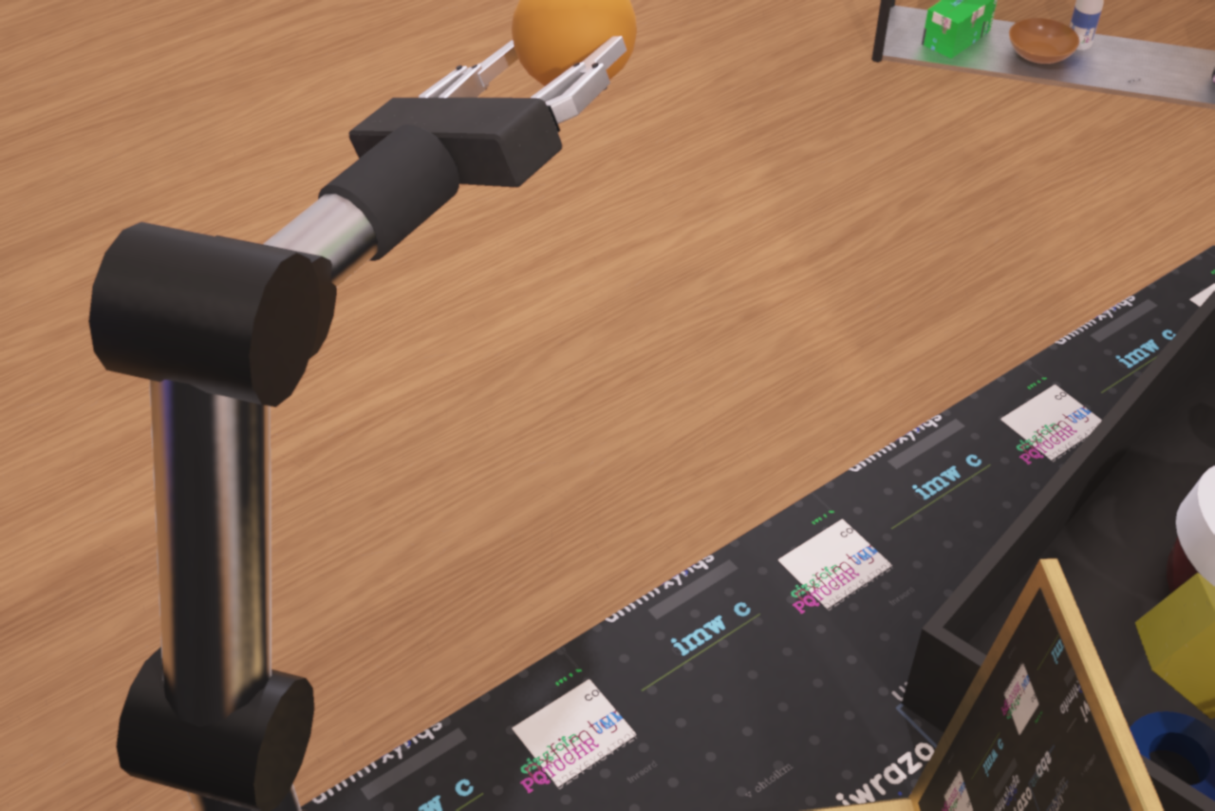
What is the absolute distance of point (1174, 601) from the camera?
30.94 inches

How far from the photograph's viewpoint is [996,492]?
94.4cm

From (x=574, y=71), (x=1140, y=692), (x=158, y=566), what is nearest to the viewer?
(x=158, y=566)

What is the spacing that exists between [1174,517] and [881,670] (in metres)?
0.23

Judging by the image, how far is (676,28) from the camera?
2838 mm

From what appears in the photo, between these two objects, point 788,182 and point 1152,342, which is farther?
point 788,182

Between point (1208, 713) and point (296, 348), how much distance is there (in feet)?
1.70

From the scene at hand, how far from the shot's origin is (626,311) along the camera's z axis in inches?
90.57

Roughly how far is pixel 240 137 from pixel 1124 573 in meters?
2.04

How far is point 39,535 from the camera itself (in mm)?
1998

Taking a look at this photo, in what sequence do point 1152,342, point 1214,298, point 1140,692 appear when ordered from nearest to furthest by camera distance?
point 1140,692 < point 1214,298 < point 1152,342

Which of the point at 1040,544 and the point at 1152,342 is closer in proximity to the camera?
the point at 1040,544

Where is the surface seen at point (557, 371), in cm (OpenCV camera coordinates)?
(-7.5, -5.1, 221.0)

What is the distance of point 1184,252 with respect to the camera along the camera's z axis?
239.8 centimetres

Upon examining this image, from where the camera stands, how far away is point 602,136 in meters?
2.61

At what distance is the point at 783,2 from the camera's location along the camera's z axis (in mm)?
2903

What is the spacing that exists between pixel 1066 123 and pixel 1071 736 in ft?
7.26

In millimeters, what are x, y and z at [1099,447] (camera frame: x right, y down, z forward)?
(294, 25, 880)

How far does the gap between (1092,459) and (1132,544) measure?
7.2cm

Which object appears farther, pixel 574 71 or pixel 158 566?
pixel 574 71

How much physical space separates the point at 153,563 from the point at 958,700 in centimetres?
141.5

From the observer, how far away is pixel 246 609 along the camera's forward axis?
58.3 cm

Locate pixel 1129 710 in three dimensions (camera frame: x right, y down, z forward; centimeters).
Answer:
(29.4, 17.2, 83.0)
